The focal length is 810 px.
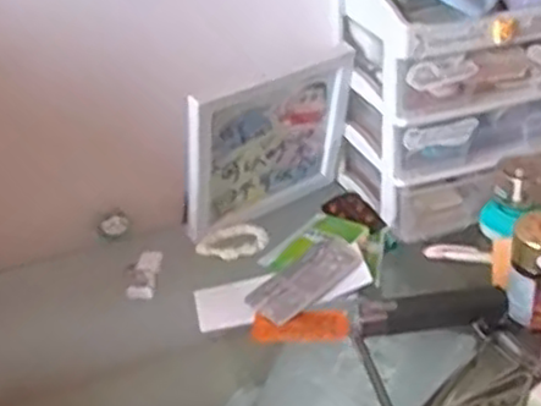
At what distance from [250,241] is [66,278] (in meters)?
0.20

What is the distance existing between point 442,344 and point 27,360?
418mm

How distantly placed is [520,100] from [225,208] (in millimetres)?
303

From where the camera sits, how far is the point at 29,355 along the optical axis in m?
0.85

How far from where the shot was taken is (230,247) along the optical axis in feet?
2.55

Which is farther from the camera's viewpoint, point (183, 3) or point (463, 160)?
point (183, 3)

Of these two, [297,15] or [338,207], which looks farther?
[297,15]

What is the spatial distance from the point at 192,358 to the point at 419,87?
40.2cm

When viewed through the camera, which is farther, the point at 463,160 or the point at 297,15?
the point at 297,15

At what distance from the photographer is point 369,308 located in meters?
0.68

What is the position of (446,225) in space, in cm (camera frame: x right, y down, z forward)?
(17.3, 2.2, 78.7)

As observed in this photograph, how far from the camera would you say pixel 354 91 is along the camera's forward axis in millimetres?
796

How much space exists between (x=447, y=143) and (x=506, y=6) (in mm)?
132

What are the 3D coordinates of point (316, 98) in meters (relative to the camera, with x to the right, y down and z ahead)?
(0.045, -0.101, 0.785)

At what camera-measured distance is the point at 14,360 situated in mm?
850

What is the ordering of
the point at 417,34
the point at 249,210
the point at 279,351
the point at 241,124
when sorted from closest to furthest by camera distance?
1. the point at 417,34
2. the point at 241,124
3. the point at 249,210
4. the point at 279,351

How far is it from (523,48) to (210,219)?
33.4cm

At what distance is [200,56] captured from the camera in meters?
0.89

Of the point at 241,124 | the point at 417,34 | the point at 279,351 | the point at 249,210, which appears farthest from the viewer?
the point at 279,351

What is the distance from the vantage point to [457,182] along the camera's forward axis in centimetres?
75.2

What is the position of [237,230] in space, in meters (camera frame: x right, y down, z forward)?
(-0.031, 0.026, 0.797)

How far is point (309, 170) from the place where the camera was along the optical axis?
85.5 centimetres

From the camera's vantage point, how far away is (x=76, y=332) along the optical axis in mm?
868
